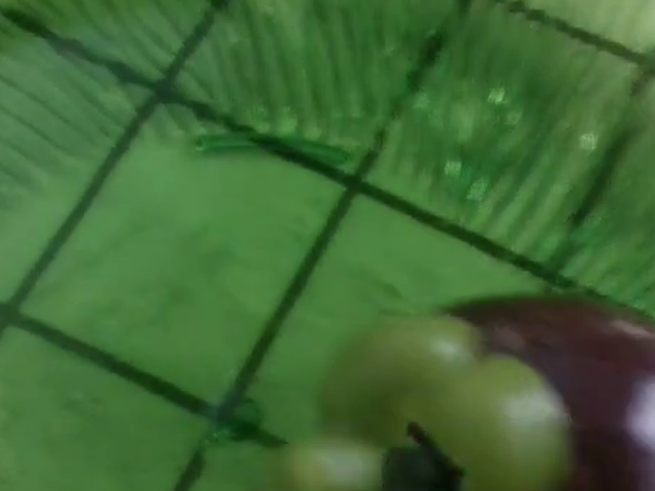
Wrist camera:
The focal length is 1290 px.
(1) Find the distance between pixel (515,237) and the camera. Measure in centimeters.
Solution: approximately 23.1 centimeters
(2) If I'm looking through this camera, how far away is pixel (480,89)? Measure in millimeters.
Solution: approximately 239 millimeters
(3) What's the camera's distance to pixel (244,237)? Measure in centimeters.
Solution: approximately 22.8 centimeters
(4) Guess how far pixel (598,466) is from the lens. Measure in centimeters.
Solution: approximately 15.0 centimeters
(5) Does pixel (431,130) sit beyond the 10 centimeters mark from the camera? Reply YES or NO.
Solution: YES
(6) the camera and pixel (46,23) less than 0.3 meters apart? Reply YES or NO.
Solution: YES
